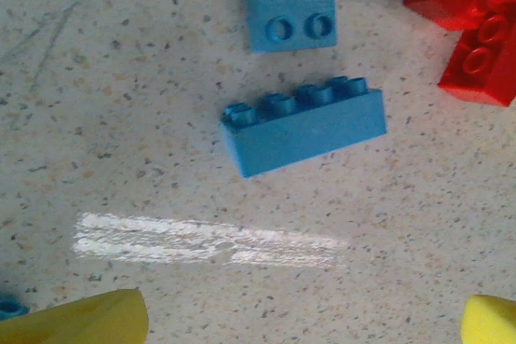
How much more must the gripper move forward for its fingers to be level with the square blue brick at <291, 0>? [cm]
8.3
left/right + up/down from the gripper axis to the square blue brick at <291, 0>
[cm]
0.5 left / 7.1 up
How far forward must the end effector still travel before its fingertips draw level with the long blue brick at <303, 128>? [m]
0.065
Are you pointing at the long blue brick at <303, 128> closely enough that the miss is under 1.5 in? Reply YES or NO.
YES.
